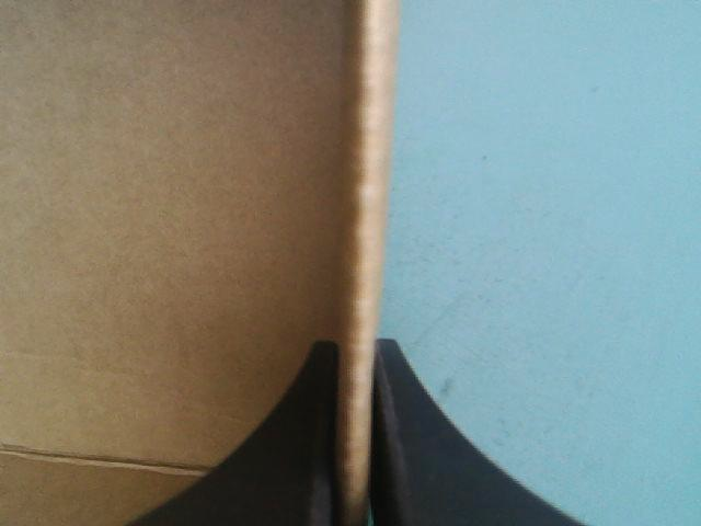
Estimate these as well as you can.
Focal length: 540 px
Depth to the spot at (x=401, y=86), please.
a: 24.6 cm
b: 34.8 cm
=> b
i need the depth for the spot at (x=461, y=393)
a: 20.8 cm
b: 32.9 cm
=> b
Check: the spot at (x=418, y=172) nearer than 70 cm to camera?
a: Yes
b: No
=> a
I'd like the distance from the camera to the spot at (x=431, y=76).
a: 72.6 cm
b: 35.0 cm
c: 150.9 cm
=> b
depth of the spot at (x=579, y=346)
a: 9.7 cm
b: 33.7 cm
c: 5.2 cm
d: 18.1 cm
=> b
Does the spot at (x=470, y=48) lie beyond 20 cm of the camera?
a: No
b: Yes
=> b
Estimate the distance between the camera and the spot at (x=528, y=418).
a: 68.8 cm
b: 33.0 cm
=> b
